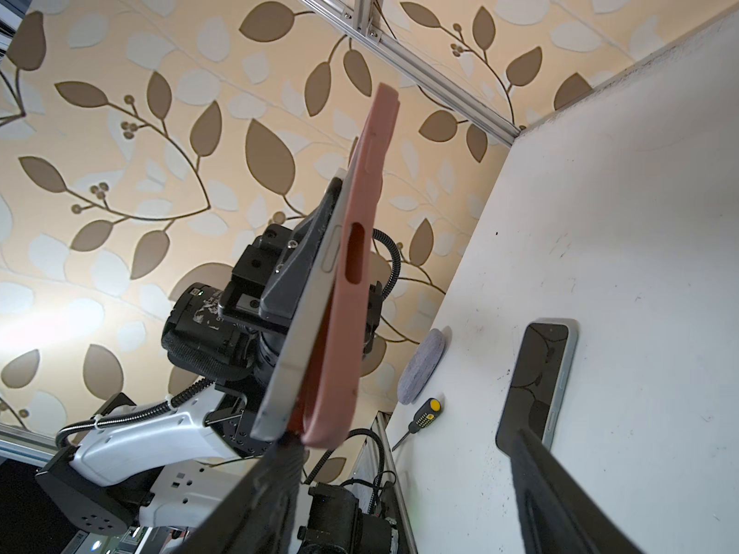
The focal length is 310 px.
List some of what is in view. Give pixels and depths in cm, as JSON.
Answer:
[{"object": "spare phone", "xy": [541, 379], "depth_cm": 32.5}]

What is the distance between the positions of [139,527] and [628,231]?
2.219 ft

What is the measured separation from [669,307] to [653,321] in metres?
0.016

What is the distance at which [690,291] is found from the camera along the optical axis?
8.82 inches

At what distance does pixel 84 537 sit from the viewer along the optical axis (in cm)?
41.1

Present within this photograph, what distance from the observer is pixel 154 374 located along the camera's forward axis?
2.385ft

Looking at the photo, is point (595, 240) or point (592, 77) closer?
point (595, 240)

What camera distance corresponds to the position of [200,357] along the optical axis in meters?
0.284

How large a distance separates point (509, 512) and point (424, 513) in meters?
0.172

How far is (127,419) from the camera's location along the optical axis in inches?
14.48

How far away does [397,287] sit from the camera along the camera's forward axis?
766mm

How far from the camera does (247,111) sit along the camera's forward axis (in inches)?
27.44

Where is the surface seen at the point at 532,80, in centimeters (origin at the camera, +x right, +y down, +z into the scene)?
(31.5, -35.6, 55.7)

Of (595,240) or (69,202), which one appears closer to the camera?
(595,240)

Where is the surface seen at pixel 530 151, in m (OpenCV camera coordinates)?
(0.326, -0.237, 0.585)

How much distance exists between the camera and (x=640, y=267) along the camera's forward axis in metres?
0.273

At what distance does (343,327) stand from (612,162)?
44.6 centimetres
